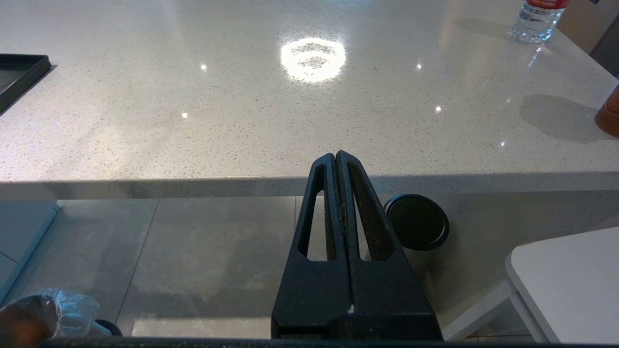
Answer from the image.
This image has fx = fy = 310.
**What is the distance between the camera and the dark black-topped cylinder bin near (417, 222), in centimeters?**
92.4 cm.

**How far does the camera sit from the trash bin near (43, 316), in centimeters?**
81.2 cm.

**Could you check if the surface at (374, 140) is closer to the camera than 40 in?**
Yes.

